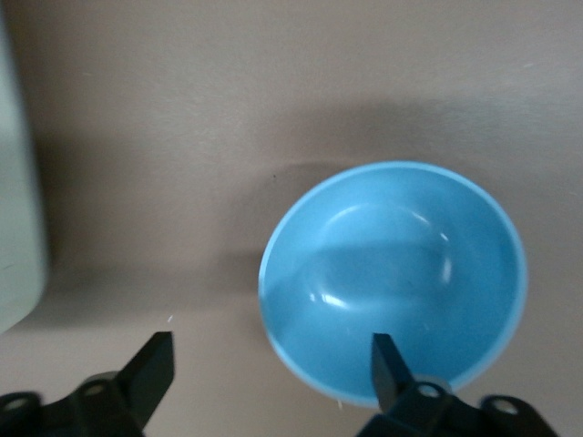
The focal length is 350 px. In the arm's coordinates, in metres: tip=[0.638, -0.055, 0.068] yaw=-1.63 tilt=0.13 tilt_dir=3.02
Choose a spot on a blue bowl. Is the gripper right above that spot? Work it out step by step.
Blue bowl: pixel (399, 249)
Going straight down, the gripper lands at: (275, 331)
Gap right in the picture ≈ 0.073 m
Gap up in the picture ≈ 0.033 m
Picture right, in the arm's axes = (cos(yaw), sin(yaw)) = (cos(-1.63), sin(-1.63)) = (-0.059, -0.998)
Picture up, in the arm's axes = (-sin(yaw), cos(yaw)) = (0.998, -0.059)
Move = gap right × picture right + gap up × picture up = 0.073 × (-0.059, -0.998) + 0.033 × (0.998, -0.059) = (0.029, -0.075) m
Goal = tip + move = (0.638, -0.055) + (0.029, -0.075) = (0.667, -0.130) m
Distance to move = √(0.029² + (-0.075)²) = 0.080 m
Lined up (within 0.02 m)? 0.080 ≥ 0.02, so no
